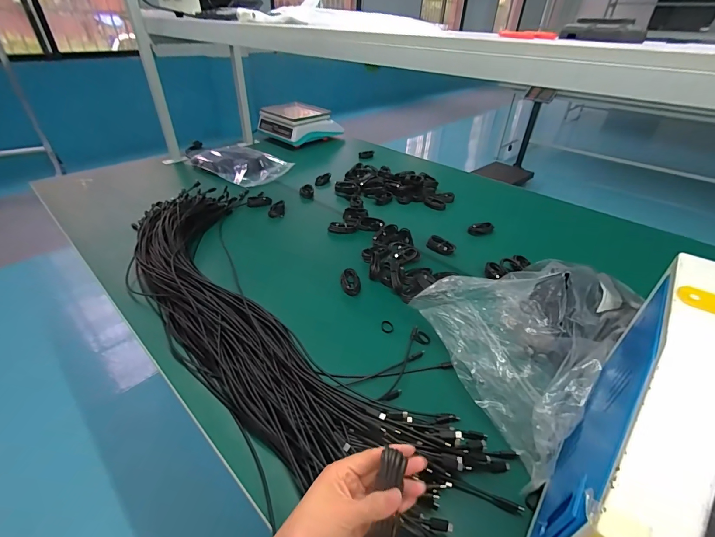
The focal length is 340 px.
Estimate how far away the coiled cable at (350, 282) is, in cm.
76.1
